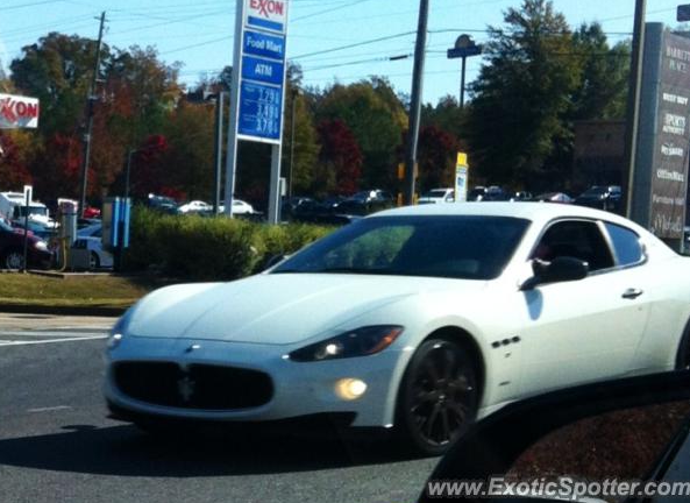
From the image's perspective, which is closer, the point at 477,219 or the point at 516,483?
the point at 516,483

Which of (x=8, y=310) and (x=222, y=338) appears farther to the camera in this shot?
(x=8, y=310)

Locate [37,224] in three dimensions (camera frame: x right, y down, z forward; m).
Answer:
(-11.47, -1.02, 46.94)

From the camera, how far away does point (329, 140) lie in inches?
2765

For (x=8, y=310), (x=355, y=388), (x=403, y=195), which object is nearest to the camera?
(x=355, y=388)

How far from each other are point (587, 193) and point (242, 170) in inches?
954

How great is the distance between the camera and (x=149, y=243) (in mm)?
26952

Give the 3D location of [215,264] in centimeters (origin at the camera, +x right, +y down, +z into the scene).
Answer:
(-264, 27, 2578)

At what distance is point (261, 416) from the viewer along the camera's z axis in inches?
256

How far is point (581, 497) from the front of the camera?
310 centimetres

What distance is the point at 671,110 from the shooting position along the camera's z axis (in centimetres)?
2501

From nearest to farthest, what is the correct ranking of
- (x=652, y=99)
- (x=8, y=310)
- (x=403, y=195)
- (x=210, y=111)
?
1. (x=8, y=310)
2. (x=652, y=99)
3. (x=403, y=195)
4. (x=210, y=111)

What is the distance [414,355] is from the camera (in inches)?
263

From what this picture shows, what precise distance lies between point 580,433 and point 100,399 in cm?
664

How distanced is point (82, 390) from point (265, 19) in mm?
18964

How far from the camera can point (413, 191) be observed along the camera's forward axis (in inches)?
1149

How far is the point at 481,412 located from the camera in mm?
7079

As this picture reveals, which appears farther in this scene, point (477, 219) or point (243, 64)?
point (243, 64)

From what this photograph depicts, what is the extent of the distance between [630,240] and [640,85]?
54.2 ft

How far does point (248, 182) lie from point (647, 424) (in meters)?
67.4

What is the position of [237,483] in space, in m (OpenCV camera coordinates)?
(-0.54, 1.18, 6.39)

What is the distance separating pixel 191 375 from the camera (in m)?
6.66

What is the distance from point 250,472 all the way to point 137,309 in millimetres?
1316
